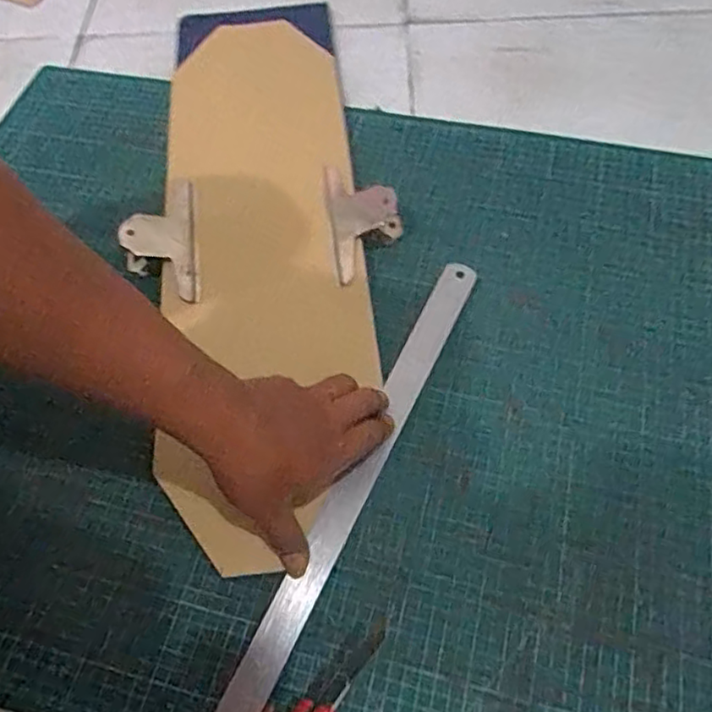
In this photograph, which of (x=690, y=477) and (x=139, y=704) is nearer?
(x=139, y=704)

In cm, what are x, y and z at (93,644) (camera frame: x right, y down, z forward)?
(-17.8, 19.6, 42.3)

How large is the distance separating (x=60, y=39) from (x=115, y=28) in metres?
0.067

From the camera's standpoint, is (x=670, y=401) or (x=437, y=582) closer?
(x=437, y=582)

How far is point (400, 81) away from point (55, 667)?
2.147 ft

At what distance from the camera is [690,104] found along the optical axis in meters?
0.721

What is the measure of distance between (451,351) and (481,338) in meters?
0.028

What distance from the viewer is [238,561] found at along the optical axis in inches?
17.07

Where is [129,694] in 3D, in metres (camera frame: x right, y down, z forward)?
(-0.149, 0.222, 0.409)

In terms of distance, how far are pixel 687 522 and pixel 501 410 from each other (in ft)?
0.496

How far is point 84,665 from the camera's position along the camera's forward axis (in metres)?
0.416

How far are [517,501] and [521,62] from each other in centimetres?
48.5

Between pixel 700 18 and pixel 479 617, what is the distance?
711mm

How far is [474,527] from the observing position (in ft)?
1.474

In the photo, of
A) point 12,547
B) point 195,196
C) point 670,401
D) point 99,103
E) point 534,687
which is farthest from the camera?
point 99,103

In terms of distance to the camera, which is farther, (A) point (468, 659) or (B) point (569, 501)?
(B) point (569, 501)

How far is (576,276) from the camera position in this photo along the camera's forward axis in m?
0.560

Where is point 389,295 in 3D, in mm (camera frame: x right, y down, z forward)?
(30, -54, 554)

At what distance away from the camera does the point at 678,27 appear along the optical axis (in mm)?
709

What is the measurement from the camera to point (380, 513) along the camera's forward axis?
45.5 cm

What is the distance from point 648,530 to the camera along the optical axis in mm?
443

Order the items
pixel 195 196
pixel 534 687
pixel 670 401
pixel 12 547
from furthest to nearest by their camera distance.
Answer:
pixel 195 196
pixel 670 401
pixel 12 547
pixel 534 687

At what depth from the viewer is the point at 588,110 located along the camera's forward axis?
0.703m
